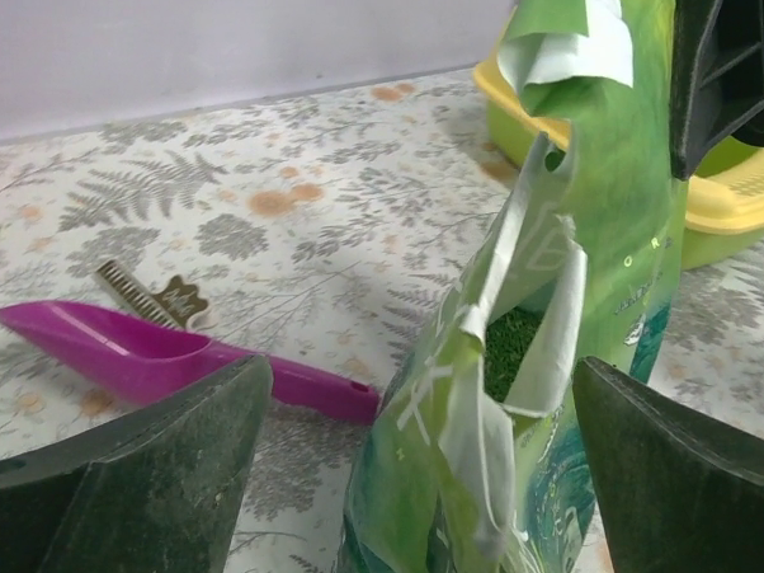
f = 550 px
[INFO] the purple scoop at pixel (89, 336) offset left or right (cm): left: 20
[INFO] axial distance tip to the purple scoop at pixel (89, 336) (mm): 106
